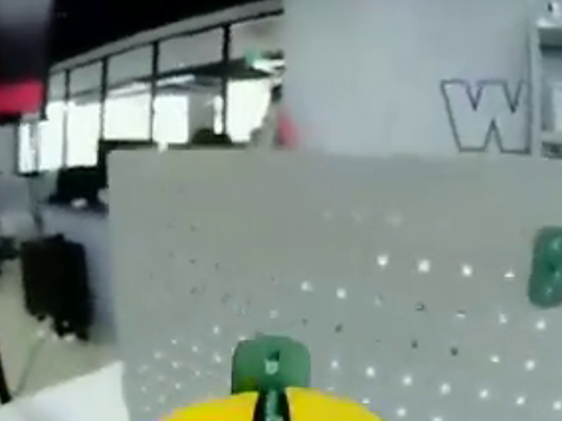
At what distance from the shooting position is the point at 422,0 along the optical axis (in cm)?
249.2

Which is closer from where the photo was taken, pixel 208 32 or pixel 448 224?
pixel 448 224

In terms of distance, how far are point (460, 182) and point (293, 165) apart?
0.107 m

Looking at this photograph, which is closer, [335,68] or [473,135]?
[473,135]

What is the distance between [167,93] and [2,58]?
407.6cm

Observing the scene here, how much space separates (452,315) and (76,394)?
57.5 centimetres

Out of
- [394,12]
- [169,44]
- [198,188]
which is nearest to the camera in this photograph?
[198,188]

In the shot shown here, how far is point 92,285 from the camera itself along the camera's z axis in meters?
2.434

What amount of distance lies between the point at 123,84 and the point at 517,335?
5.235 m

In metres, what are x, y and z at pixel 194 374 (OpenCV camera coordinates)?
(-0.075, 0.146, 0.347)

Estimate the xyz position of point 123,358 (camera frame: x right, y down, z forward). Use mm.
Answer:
(-166, 159, 404)

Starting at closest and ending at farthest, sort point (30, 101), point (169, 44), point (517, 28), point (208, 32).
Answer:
point (30, 101)
point (517, 28)
point (208, 32)
point (169, 44)

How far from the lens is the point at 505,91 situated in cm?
229.6

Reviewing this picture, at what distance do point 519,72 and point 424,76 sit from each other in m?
0.647

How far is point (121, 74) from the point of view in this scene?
15.552ft

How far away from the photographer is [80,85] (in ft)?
16.899

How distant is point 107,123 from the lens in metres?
4.942

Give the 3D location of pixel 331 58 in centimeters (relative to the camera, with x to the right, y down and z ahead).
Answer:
(34.4, -102.4, 268.4)

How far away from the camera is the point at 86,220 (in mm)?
2420

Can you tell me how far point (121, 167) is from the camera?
1.209 ft

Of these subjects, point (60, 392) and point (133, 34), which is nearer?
point (60, 392)

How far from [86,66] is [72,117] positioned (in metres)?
0.735

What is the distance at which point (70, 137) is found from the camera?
5128 millimetres
